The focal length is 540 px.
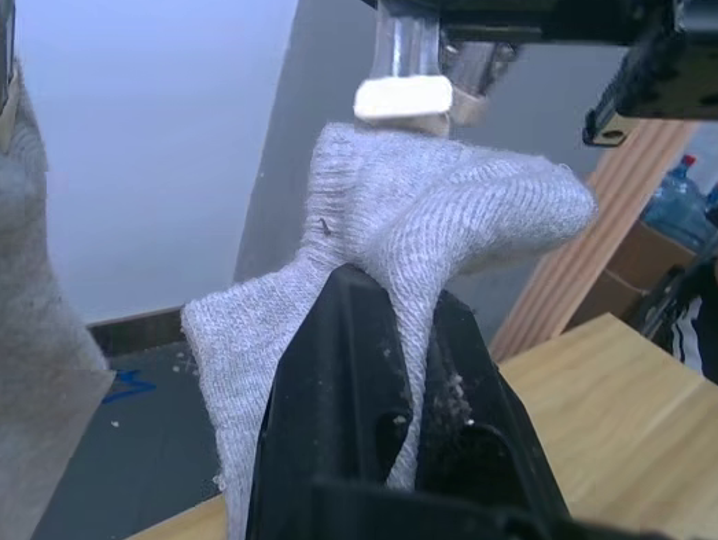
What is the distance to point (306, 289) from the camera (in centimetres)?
11.5

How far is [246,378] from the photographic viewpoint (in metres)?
0.107

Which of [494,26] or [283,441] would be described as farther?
[494,26]

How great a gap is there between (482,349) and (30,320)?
18.7 centimetres

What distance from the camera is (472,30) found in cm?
14.1

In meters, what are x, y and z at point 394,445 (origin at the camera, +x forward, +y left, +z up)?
(0.063, -0.004, -0.020)

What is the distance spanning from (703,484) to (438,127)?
48.4 cm

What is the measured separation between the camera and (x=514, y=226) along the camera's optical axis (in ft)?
0.272

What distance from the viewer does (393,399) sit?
6.2 cm

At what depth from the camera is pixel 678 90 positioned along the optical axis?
0.123 m

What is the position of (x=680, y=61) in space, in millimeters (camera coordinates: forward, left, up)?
(114, -66, 43)

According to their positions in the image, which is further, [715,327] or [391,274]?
[715,327]

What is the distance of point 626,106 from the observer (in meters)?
0.135

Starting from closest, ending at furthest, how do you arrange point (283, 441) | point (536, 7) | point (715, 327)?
point (283, 441) < point (536, 7) < point (715, 327)

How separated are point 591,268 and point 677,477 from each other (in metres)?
0.212

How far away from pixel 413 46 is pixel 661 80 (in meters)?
0.056

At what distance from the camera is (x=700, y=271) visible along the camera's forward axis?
918 mm

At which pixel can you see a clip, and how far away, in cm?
(402, 96), 12.9 cm
